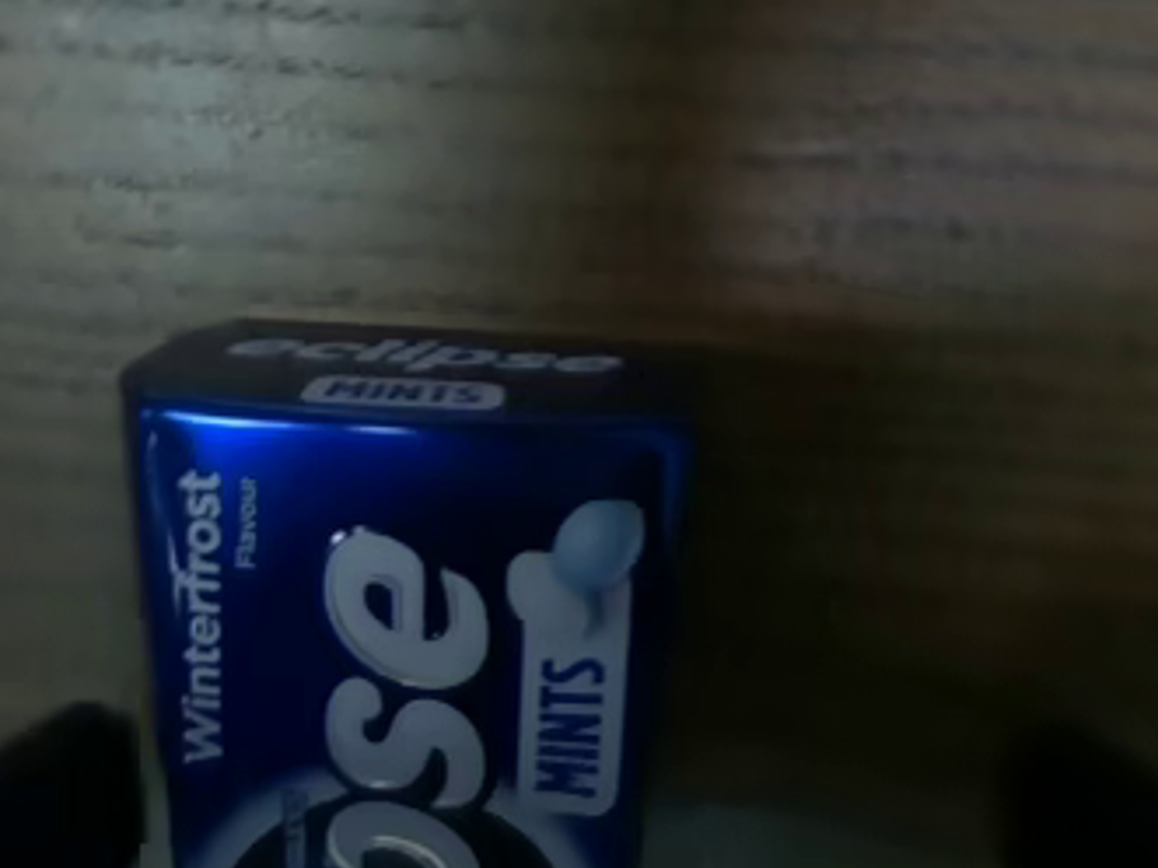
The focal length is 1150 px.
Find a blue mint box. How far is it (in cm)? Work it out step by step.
Position in the image: (414, 481)
Endpoints: (152, 652), (659, 652)
Apparent size = 659 − 152 = 507 px
Physical size ≈ 3.4 cm
Distance from the camera = focal length × physical size ÷ apparent size = 1150 × 3.4 ÷ 507 = 7.7 cm
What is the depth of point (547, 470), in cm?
7.3
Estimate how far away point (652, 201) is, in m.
0.093
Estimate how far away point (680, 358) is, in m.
0.093
